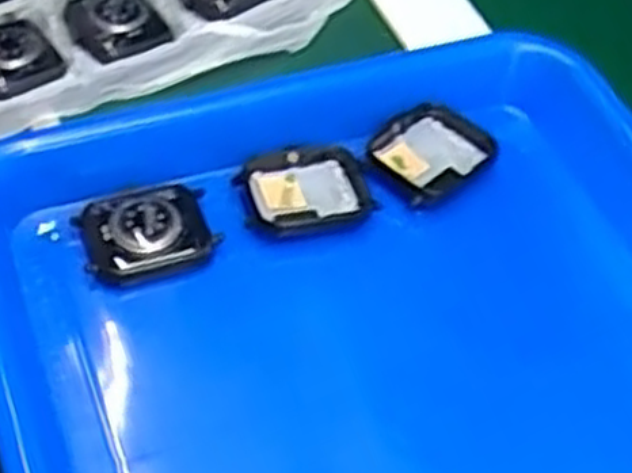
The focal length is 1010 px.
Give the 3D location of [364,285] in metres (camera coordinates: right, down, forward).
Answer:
(0.016, 0.017, 0.362)

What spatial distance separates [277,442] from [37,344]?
0.289 ft

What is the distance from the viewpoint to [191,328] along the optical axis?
34.3cm

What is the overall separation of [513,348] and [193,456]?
0.11 meters

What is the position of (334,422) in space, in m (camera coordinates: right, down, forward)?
(0.005, 0.060, 0.330)

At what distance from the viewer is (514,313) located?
0.36 meters

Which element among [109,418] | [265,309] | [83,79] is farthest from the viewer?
[83,79]

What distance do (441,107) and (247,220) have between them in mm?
92

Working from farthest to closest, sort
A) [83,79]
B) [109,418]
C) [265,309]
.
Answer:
[83,79] > [265,309] > [109,418]

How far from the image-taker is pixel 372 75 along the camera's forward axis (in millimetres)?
394

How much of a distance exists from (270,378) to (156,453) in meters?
0.05

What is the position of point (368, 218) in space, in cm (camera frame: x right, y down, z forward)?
(1.8, -0.6, 37.6)

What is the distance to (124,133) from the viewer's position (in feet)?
1.19

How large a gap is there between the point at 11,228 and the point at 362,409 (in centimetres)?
13.8

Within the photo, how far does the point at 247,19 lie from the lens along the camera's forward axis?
16.71 inches

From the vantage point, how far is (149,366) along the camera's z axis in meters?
0.33

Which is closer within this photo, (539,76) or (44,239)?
(44,239)

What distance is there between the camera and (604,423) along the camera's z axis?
343 mm

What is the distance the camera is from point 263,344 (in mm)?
345

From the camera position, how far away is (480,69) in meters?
0.41

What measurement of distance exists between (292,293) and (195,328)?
1.49 inches

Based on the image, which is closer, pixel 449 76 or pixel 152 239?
pixel 152 239

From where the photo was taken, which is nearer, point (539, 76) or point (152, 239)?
point (152, 239)
